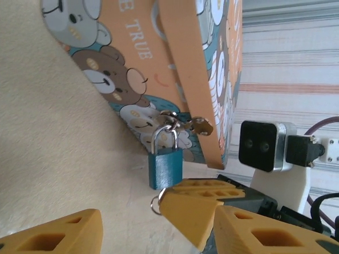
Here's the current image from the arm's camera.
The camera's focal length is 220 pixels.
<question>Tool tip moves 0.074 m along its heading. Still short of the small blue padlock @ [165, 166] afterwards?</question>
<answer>nope</answer>
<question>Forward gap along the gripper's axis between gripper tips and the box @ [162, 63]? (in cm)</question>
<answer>roughly 3.9 cm</answer>
